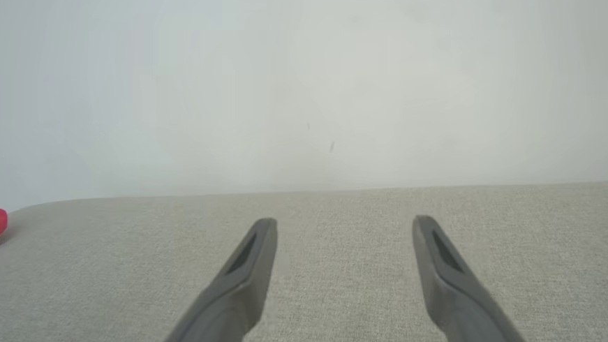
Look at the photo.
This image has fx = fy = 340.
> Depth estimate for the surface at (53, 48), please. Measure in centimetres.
about 61.5 cm
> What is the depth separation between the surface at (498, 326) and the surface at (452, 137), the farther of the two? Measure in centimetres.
about 41.1 cm
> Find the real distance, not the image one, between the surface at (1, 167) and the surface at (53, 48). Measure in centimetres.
about 35.9 cm
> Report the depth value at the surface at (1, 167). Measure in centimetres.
about 80.2 cm
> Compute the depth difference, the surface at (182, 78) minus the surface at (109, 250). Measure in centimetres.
about 21.2 cm
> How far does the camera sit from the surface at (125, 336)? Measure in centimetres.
about 24.0 cm
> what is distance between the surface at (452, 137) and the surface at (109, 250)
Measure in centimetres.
about 43.6 cm
